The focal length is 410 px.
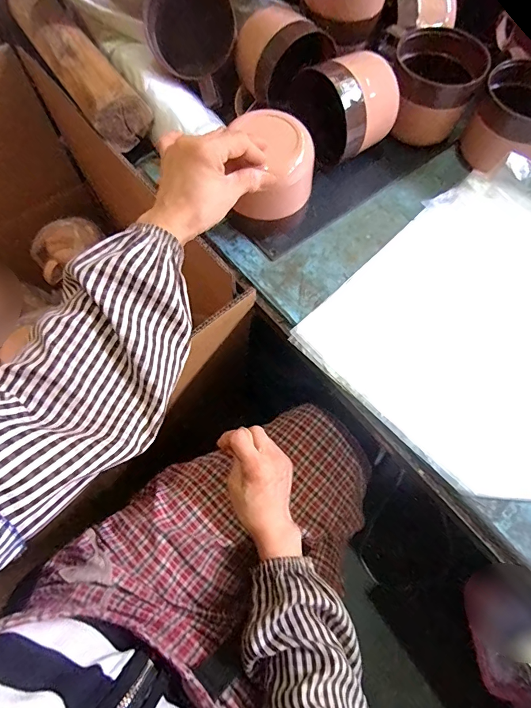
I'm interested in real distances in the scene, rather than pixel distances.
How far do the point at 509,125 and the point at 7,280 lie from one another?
91.8cm

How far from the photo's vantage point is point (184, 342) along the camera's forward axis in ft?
1.244

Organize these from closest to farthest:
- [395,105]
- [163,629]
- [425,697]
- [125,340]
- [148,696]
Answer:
[148,696], [125,340], [163,629], [395,105], [425,697]

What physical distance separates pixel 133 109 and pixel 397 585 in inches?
39.99

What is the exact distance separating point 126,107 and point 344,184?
0.915 ft

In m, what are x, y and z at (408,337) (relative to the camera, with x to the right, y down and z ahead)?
(0.165, -0.019, 0.470)

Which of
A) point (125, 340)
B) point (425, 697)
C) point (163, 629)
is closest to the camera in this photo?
point (125, 340)

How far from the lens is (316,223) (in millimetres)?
501

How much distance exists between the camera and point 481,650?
75.8 cm

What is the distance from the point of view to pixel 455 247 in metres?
0.494

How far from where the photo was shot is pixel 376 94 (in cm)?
46.6

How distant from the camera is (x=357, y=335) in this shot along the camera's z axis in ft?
1.516

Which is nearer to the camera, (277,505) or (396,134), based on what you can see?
(277,505)

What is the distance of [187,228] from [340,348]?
0.205m

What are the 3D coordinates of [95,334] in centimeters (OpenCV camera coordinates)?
(-14.5, -1.6, 34.8)

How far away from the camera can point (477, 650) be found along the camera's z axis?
76.6 cm

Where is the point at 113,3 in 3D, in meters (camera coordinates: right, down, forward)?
(-0.193, -0.446, 0.518)

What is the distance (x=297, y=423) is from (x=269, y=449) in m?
0.073

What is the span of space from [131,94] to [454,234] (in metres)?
0.423

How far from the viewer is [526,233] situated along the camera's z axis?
19.12 inches

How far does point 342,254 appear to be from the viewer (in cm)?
48.8

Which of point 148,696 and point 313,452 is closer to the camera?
point 148,696
